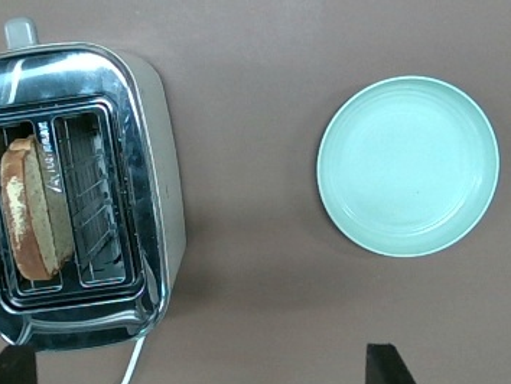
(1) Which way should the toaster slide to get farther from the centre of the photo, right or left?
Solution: left
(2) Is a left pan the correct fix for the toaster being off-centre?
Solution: yes
